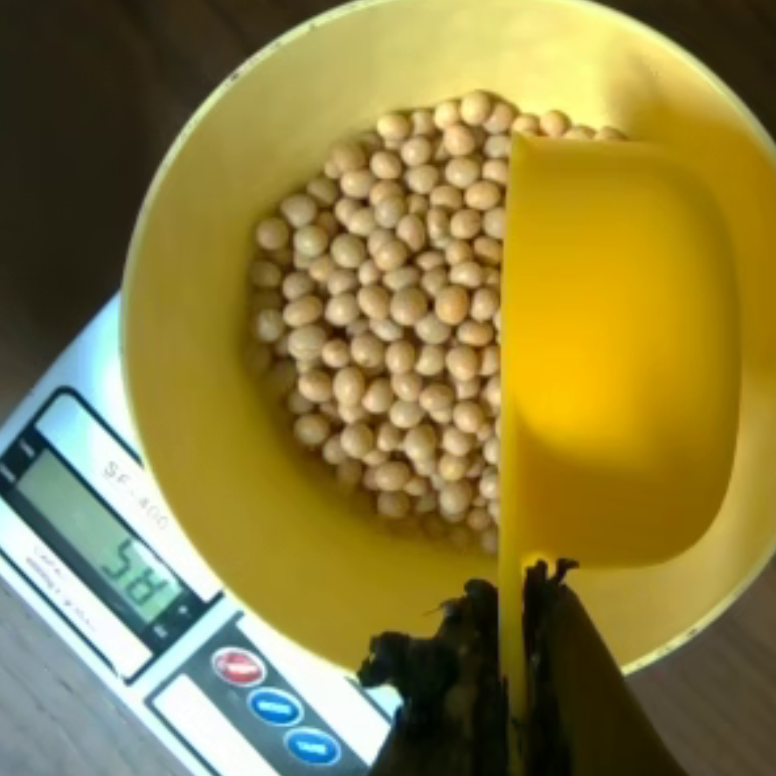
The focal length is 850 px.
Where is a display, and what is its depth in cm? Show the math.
Pixel: (85, 523)
Edge pixels: (29, 465), (166, 606)
Apparent size = sqrt((166 - 29)**2 + (606 - 465)**2) = 197 px
Actual size ~ 5.2 cm
Distance from the camera = focal length * actual size / apparent size = 850 * 5.2 / 197 = 22.4 cm
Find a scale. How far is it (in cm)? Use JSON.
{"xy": [260, 714], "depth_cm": 22.7}
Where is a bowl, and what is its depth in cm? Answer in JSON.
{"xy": [334, 580], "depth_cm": 16.6}
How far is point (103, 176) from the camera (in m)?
0.230
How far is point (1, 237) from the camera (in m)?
0.236
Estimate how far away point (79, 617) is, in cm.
23.2
